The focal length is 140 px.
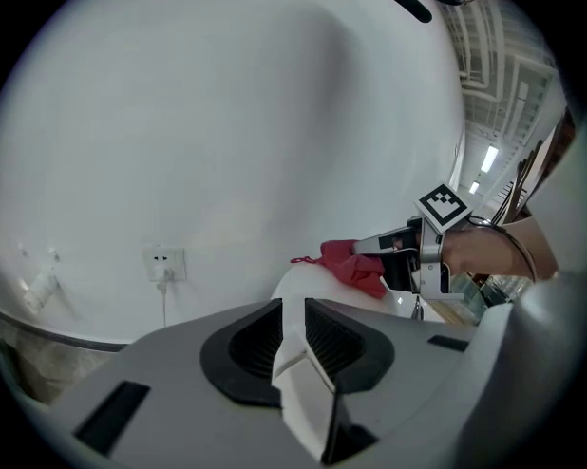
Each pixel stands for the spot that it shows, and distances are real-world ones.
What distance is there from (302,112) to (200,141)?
0.583 ft

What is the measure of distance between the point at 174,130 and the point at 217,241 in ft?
0.65

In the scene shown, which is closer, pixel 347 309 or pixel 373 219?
pixel 347 309

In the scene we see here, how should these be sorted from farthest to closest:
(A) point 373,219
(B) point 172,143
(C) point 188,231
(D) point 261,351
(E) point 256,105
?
1. (A) point 373,219
2. (C) point 188,231
3. (E) point 256,105
4. (B) point 172,143
5. (D) point 261,351

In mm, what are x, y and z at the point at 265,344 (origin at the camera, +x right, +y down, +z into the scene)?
(-18, 72, 80)

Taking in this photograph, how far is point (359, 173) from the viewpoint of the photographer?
353 mm

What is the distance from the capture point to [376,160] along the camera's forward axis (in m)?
0.36

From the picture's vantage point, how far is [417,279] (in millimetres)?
178

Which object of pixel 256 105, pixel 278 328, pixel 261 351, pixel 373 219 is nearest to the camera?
pixel 261 351

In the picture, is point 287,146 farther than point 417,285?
Yes

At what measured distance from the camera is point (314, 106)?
0.690 ft

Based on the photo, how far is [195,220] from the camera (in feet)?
0.70

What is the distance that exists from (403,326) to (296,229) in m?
0.30

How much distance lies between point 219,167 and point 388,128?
0.46m

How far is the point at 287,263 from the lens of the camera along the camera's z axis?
0.38 m

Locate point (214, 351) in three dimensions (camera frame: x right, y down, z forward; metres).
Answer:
(-0.031, 0.047, 0.043)

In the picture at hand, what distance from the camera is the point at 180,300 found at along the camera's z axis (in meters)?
0.27

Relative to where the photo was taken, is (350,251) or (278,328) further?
(350,251)

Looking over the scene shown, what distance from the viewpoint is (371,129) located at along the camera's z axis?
11.72 inches

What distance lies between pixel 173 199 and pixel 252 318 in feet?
0.72

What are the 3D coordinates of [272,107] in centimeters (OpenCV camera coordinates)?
(-3.3, -20.4, 18.3)

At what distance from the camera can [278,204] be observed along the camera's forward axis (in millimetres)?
283

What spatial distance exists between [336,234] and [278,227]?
0.21m
